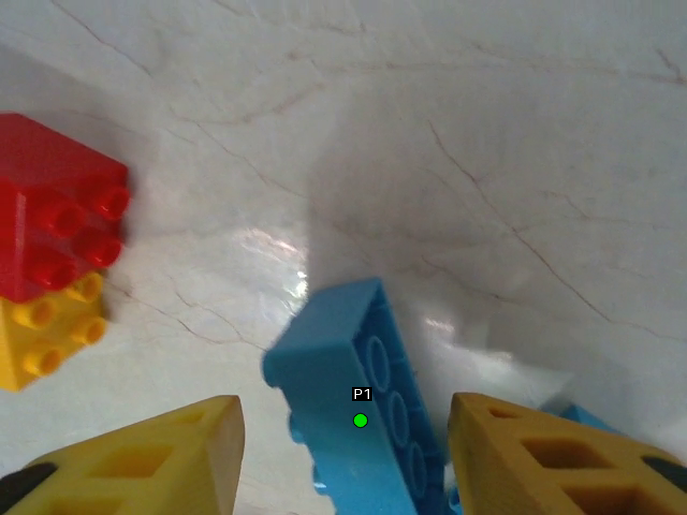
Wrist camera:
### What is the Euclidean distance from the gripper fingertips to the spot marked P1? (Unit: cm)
0.8 centimetres

